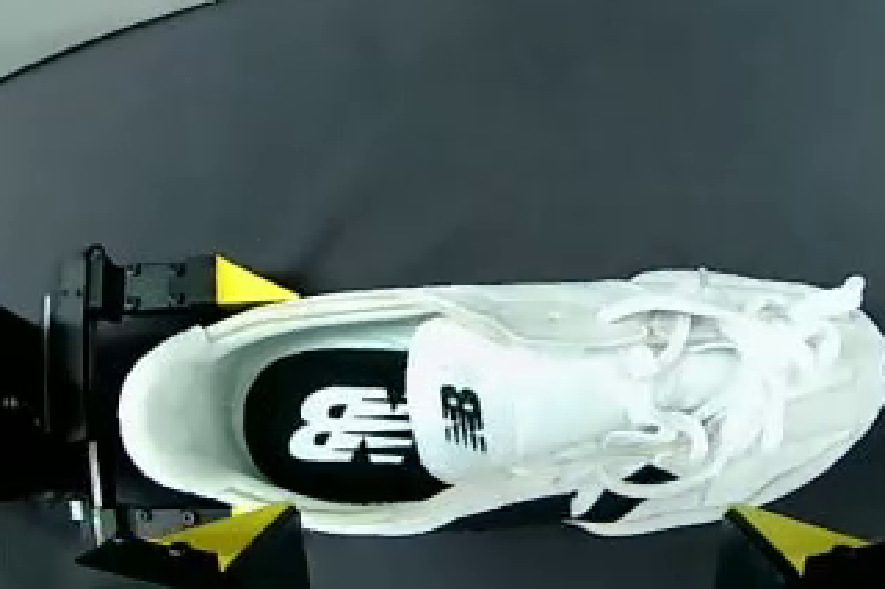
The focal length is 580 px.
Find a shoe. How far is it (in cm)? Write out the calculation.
Pixel: (659, 396)
Endpoints: (502, 285), (504, 506)
Size in pixels = sqrt((504 - 502)^2 + (506 - 285)^2) = 221 px
Actual size ≈ 6.7 cm
Distance from the camera = focal length * actual size / size in pixels = 580 * 6.7 / 221 = 17.6 cm
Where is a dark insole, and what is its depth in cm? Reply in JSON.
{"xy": [327, 421], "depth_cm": 21.1}
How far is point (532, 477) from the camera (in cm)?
16.6
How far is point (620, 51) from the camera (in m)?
0.276
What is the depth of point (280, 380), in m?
0.211
